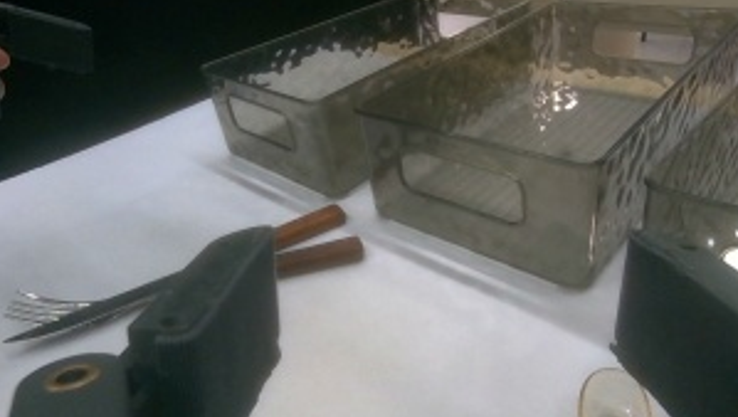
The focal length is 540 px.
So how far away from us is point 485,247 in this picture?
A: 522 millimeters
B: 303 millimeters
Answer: B
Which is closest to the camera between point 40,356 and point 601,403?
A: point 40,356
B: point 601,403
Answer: B
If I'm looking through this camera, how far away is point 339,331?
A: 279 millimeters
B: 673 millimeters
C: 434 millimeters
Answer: A
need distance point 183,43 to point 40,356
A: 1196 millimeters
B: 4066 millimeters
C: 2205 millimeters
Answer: A
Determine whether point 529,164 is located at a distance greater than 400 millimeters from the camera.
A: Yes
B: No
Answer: B
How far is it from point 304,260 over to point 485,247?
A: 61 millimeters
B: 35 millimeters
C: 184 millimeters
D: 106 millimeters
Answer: D
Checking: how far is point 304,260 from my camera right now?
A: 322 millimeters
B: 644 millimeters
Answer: A
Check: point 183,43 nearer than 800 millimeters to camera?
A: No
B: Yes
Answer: A
